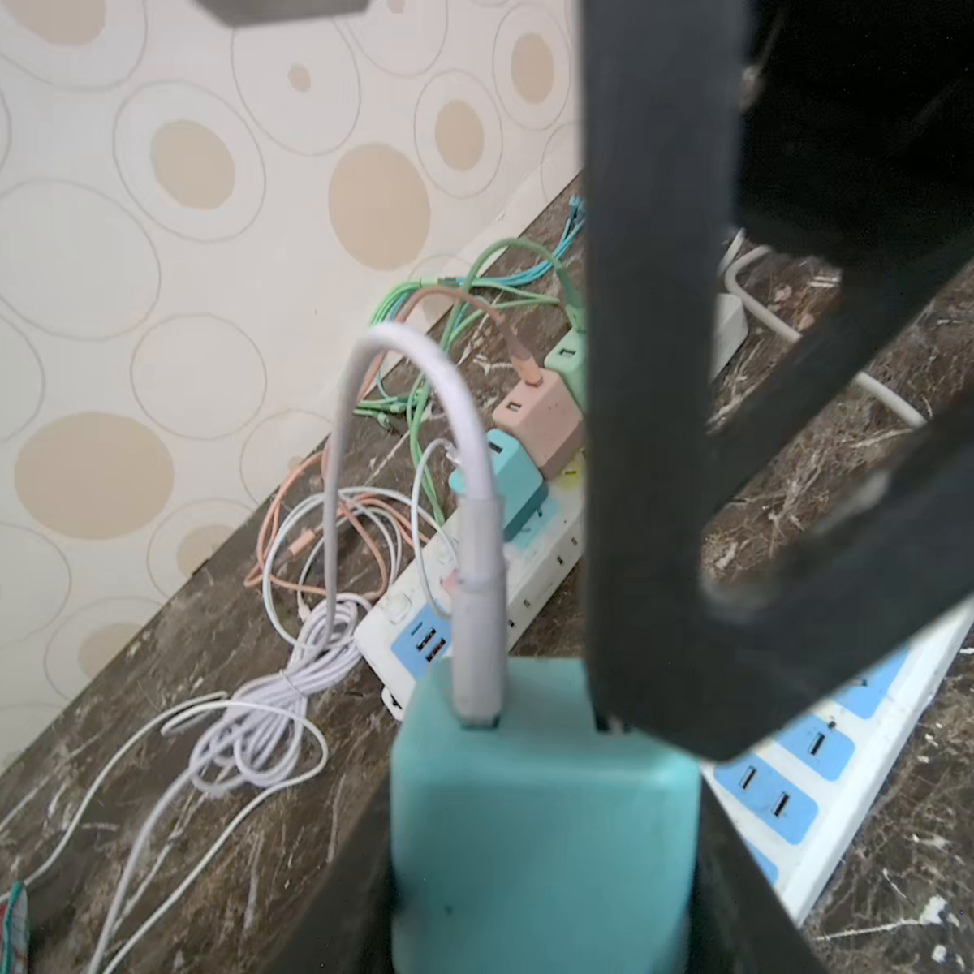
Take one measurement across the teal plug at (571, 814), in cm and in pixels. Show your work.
True size: about 3.8 cm
Edge pixels: (392, 814), (698, 814)
Apparent size = 698 - 392 = 306 px
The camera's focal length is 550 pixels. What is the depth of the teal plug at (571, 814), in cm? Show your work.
Distance from the camera = focal length * true size / apparent size = 550 * 3.8 / 306 = 6.8 cm
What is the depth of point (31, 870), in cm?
36.8
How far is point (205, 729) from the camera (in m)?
0.373
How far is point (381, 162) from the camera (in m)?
0.515
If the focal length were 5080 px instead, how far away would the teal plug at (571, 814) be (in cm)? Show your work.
Distance from the camera = focal length * true size / apparent size = 5080 * 3.8 / 306 = 63.1 cm
